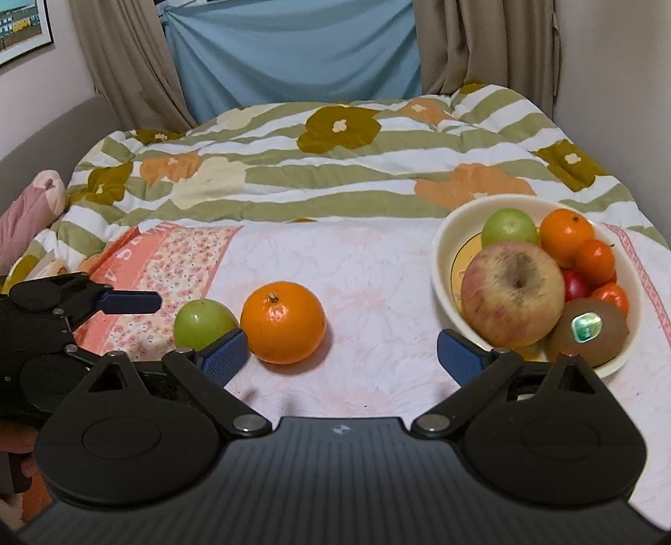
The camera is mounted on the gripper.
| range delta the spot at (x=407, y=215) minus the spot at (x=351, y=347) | 376 millimeters |
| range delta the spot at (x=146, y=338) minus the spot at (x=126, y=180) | -582 millimeters |
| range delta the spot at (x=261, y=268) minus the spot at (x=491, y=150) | -399 millimeters |
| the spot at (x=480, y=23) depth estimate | 804 millimeters |
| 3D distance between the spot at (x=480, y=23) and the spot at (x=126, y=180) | 1350 millimeters |
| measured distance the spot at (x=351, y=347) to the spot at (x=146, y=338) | 194 millimeters |
